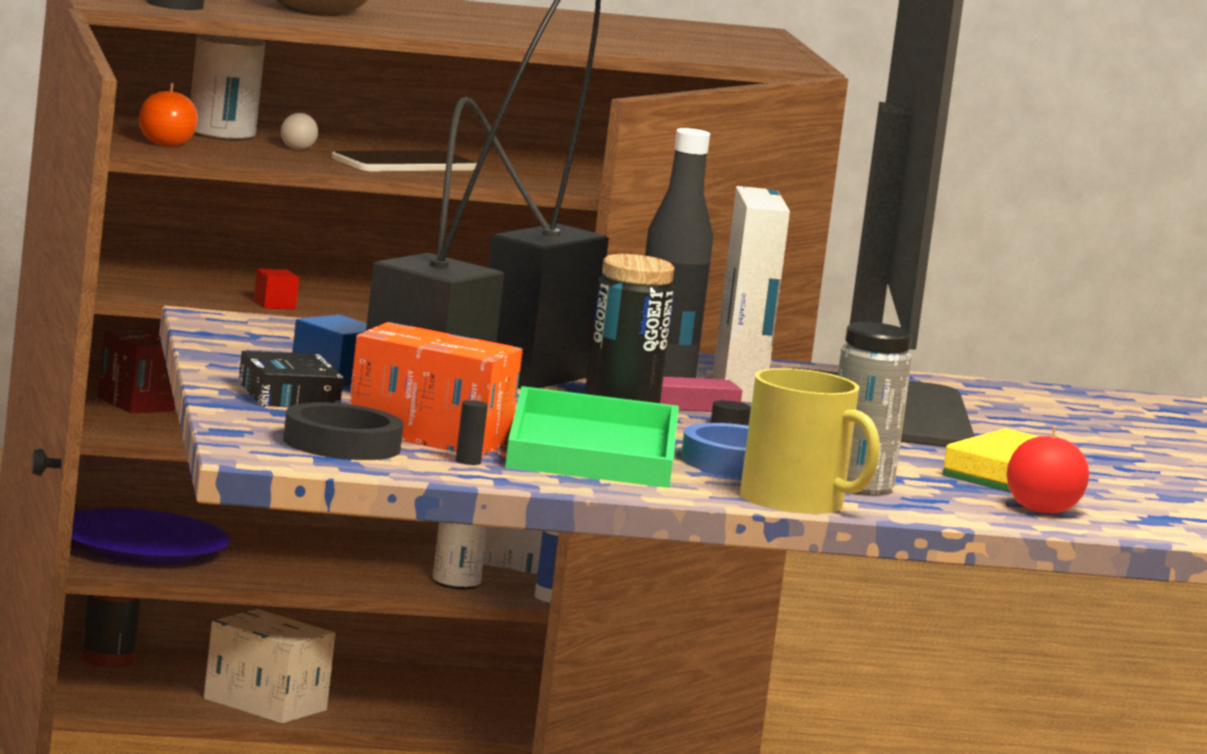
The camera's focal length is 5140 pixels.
What's the depth to the bottle at (685, 249) (feet)? 15.2 feet
What is the depth value of the mug at (803, 441) (feet)? 13.9 feet
What's the z-distance of the box at (436, 382) from the camera (feet)? 14.2 feet
